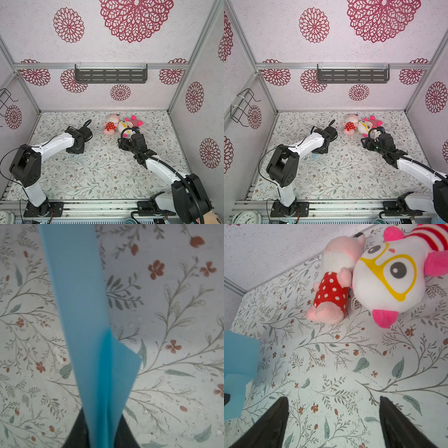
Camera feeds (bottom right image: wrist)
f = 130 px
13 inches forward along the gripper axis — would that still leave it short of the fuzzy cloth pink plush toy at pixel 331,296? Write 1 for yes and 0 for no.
0
